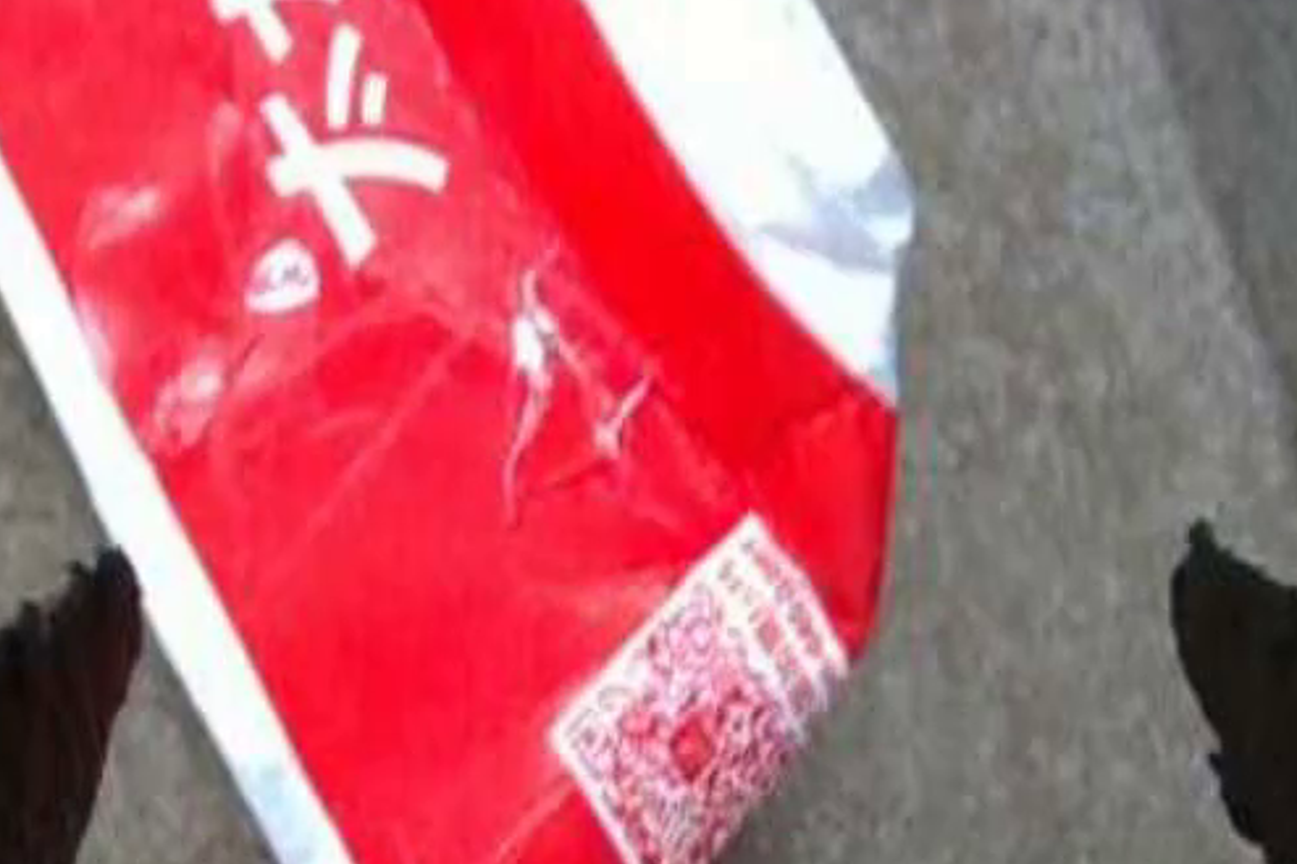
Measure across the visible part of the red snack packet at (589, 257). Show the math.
Real span ≈ 10.1 cm
Endpoints: (88, 487), (881, 124)
Apparent span = √((881 - 88)² + (487 - 124)²) = 872 px
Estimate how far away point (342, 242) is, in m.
0.172
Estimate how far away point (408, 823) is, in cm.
15.6
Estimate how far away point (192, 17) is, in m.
0.175
